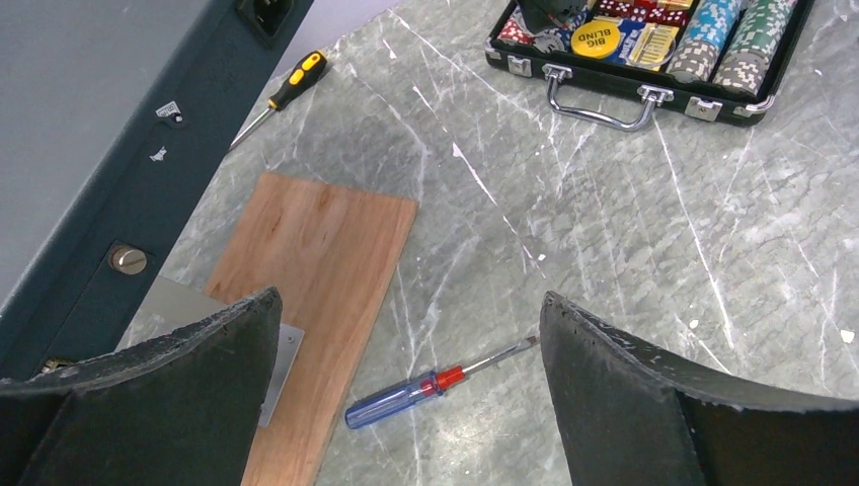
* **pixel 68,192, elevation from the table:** 323 mm.
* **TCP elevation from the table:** 282 mm.
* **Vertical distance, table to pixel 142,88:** 323 mm.
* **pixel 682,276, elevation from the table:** 0 mm.
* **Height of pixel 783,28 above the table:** 40 mm.
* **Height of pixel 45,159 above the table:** 322 mm.
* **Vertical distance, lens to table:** 419 mm.
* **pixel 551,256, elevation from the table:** 0 mm.
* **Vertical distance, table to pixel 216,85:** 302 mm.
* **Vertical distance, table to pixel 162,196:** 298 mm.
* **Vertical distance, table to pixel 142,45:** 322 mm.
